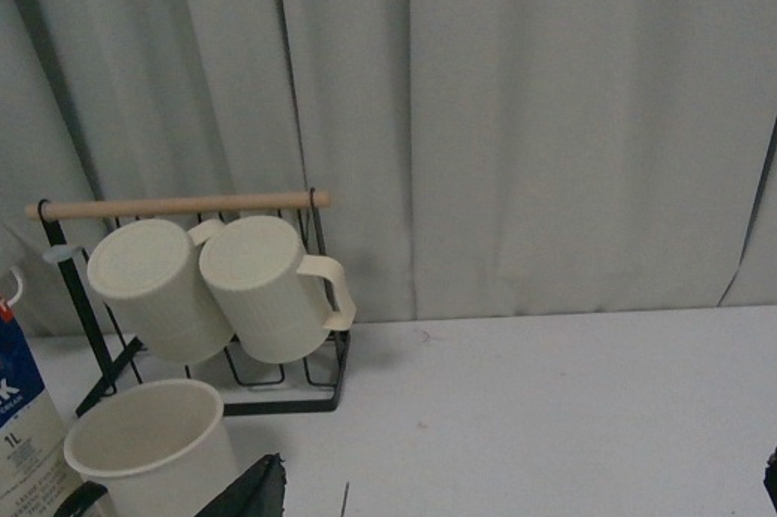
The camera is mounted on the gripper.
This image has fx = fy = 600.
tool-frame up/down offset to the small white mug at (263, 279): 4.5 in down.
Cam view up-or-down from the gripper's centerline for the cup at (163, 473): Down.
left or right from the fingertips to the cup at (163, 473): Left.
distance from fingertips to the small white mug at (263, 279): 14.2 in.
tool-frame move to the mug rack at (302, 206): 5.3 in left, then 3.6 in down, then 15.5 in forward.
